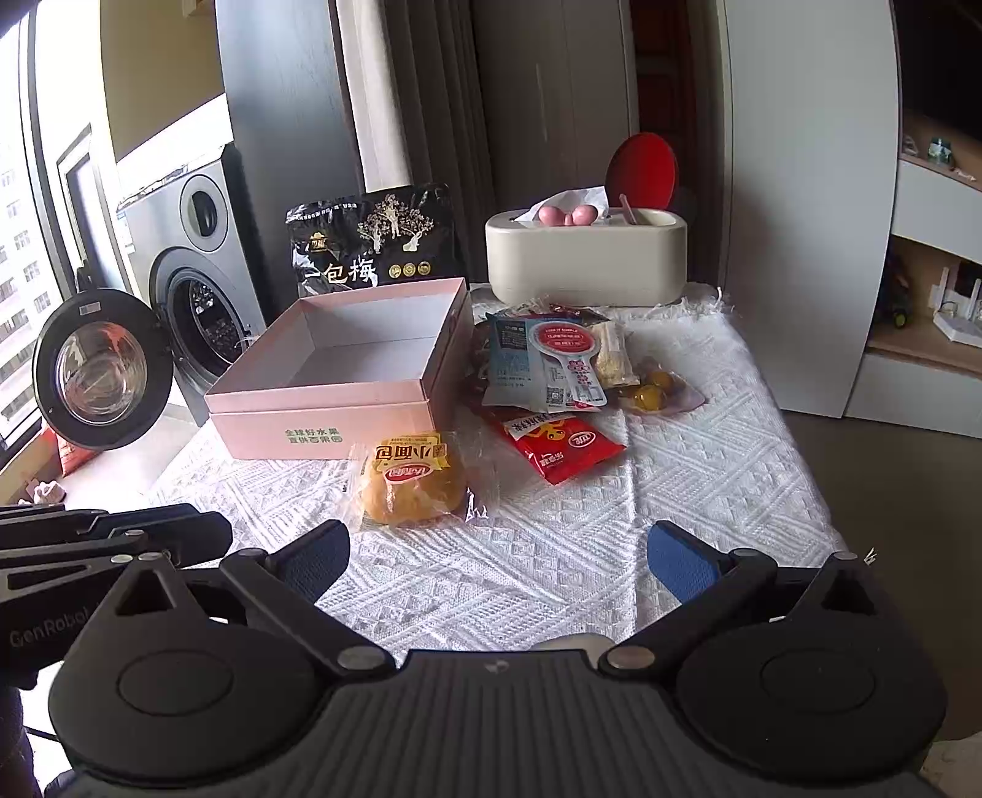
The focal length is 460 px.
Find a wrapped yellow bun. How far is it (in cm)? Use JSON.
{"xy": [410, 484], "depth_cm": 27.1}
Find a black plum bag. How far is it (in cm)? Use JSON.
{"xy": [374, 246], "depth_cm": 54.5}
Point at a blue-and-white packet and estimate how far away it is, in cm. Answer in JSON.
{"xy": [539, 363], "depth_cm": 37.9}
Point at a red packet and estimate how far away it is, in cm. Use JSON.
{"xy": [562, 445], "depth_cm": 31.8}
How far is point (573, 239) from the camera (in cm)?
47.7
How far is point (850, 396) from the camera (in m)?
1.01
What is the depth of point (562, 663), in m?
0.06
